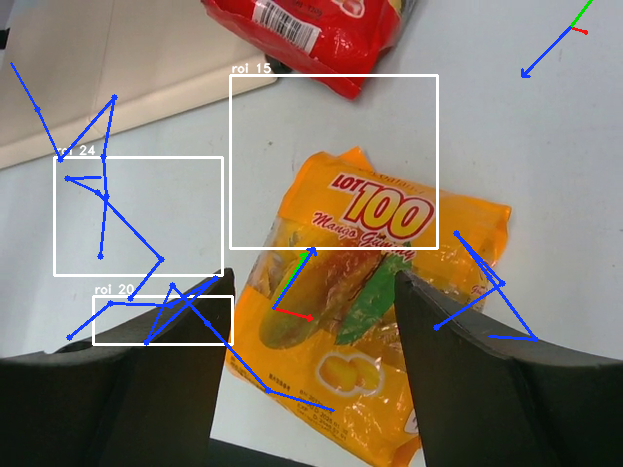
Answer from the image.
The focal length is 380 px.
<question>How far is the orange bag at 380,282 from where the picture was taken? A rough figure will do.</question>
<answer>20 cm</answer>
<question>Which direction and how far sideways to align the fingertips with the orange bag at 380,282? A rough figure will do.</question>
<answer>4 cm right</answer>
